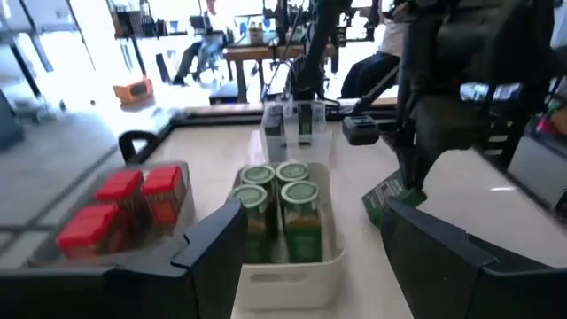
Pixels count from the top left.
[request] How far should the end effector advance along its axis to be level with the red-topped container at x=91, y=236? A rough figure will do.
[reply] 0.18m.
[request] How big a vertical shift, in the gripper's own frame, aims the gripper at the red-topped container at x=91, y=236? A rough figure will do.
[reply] Down 0.13m.
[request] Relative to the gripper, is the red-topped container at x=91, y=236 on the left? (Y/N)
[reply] Y.
